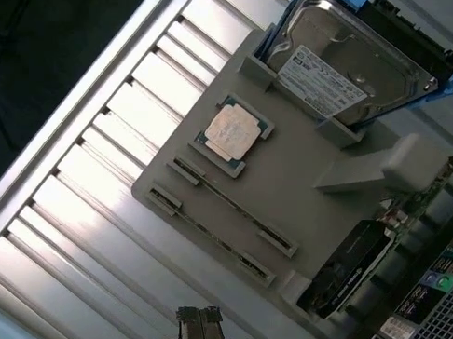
- the square silver processor z-depth: 348 millimetres
- camera range to the table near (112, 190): 371 millimetres
- the grey holder near (299, 181) ↔ the hard drive near (346, 61) distance: 134 millimetres
